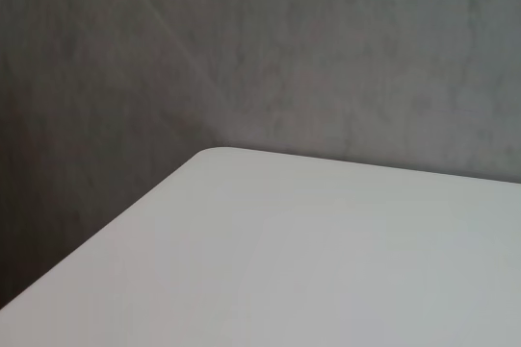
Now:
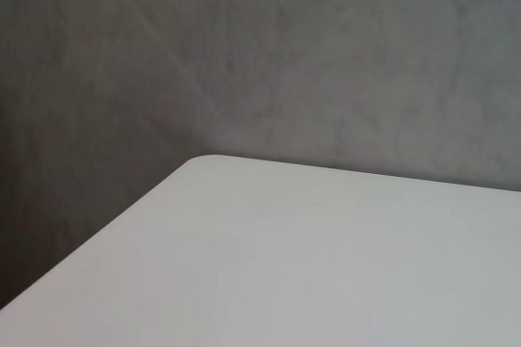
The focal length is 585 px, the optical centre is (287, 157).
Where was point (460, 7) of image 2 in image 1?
[472, 0]
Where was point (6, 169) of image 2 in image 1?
[17, 160]
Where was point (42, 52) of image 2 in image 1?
[54, 44]
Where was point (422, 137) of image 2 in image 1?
[432, 131]
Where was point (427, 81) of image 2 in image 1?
[437, 74]
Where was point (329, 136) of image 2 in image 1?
[339, 128]
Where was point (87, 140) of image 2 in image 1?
[98, 132]
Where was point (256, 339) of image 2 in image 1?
[269, 329]
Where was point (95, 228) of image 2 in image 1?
[106, 219]
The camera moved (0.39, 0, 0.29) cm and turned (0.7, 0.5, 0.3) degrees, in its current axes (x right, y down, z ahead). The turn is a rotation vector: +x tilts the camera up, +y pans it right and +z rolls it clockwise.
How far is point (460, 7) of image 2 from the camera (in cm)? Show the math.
Match in image 1: (472, 0)
Lens distortion: small
Corrected for the turn = (472, 0) rotated by (-0.7, -0.5, -0.3) degrees = (465, 7)
Disparity in x = 465 - 460 = 5 px, too small to triangulate
Depth by eye ≈ 44.1 cm
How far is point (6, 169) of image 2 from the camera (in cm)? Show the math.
Match in image 1: (17, 160)
Lens distortion: small
Corrected for the turn = (17, 160) rotated by (-0.7, -0.5, -0.3) degrees = (11, 169)
Disparity in x = 11 - 6 = 5 px, too small to triangulate
Depth by eye ≈ 65.5 cm
